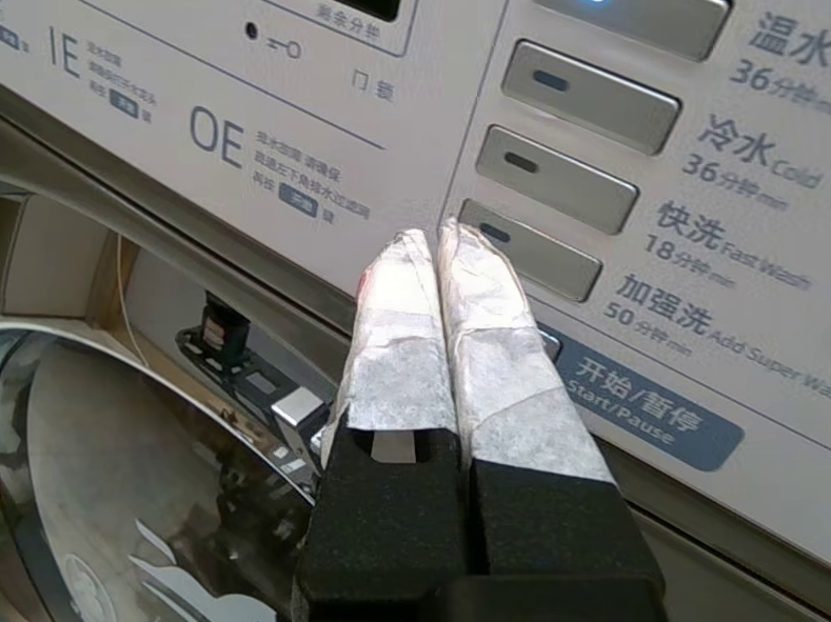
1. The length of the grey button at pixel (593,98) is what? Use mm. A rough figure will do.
Taking its longest dimension, the grey button at pixel (593,98) measures about 29 mm.
